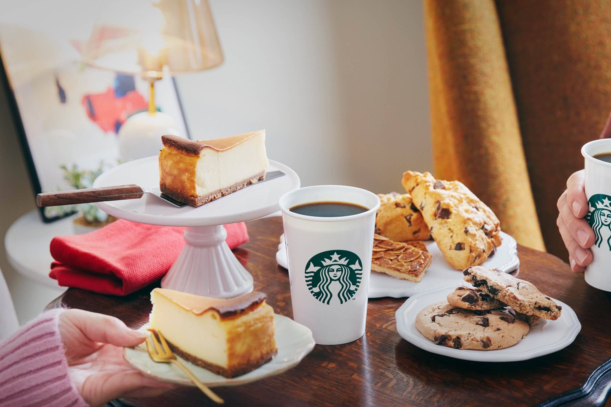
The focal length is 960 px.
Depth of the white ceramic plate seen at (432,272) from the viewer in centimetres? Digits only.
100.8
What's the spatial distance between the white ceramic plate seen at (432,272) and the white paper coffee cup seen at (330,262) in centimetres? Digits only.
21.0
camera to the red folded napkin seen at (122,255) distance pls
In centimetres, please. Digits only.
99.7
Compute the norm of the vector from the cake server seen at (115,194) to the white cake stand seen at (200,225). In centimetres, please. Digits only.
8.5
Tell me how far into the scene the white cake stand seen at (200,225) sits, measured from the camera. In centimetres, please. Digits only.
88.1
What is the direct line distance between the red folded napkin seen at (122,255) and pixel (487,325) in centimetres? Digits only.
39.2
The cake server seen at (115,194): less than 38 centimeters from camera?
No.
